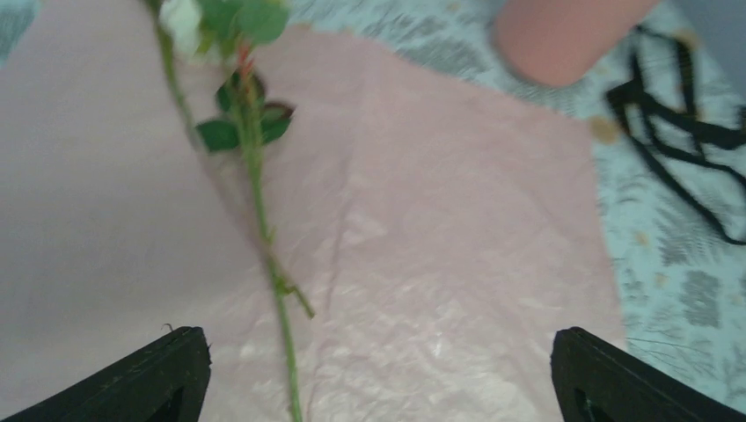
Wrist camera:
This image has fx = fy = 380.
Q: Should the robot shift its gripper right or left to close the space between the gripper and the fuzzy green leaf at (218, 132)?
A: Left.
Q: Does pushing the gripper 5 inches ahead make its fingertips overshoot the fuzzy green leaf? (yes/no)
A: No.
